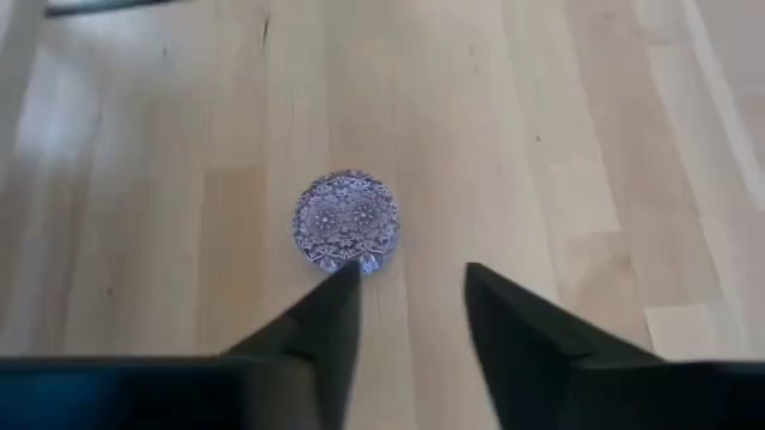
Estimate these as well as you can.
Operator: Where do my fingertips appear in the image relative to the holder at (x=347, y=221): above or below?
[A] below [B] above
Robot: A
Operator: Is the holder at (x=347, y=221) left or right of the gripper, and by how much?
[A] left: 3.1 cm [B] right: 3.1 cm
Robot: A
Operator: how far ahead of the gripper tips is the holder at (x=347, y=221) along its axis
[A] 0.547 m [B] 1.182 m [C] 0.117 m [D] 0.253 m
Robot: C
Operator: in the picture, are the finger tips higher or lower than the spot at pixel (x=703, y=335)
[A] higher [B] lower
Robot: A
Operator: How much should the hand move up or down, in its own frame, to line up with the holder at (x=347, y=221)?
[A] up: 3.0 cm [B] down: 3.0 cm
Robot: B
